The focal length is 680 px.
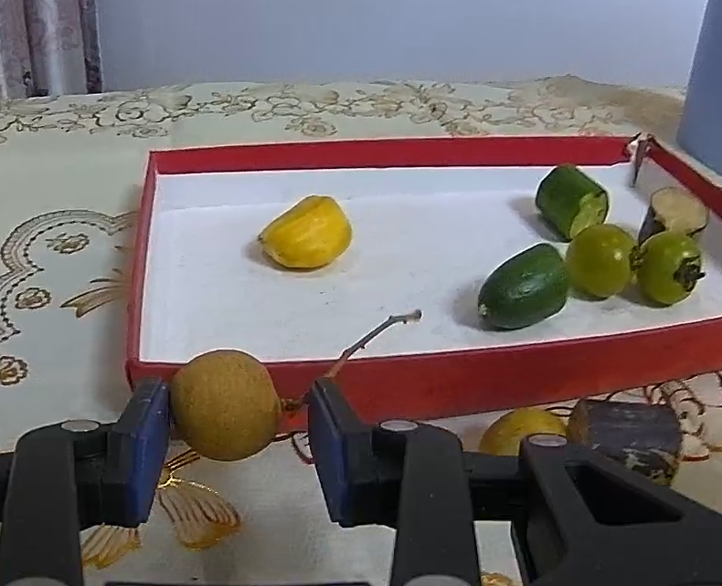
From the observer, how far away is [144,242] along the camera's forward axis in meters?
0.277

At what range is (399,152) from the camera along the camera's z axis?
38.7cm

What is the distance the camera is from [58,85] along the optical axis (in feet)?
3.165

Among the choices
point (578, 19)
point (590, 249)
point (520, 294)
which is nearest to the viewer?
point (520, 294)

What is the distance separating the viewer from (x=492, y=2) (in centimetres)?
105.9

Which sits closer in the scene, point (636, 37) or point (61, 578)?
point (61, 578)

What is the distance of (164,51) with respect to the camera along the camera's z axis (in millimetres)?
1174

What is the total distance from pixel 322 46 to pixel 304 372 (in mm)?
1029

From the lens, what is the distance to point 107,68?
3.928 feet

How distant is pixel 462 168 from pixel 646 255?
13.1 centimetres

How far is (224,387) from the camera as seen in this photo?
14.8 cm

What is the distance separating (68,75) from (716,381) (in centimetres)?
101.1

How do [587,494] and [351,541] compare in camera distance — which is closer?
[587,494]

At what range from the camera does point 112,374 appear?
0.252m

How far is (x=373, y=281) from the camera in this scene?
0.317m

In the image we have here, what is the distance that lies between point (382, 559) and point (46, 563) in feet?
0.482

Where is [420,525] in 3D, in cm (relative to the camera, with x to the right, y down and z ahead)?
(0.8, 2.8, 7.9)

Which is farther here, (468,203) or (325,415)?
(468,203)

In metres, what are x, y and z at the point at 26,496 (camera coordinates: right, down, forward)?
(-0.041, 0.027, 0.076)

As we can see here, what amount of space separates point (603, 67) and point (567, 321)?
947 mm

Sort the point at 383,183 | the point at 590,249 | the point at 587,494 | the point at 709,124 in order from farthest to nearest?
1. the point at 709,124
2. the point at 383,183
3. the point at 590,249
4. the point at 587,494

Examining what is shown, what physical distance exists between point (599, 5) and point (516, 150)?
2.640 feet

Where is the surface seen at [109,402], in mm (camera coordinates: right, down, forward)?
(-91, 42, 237)
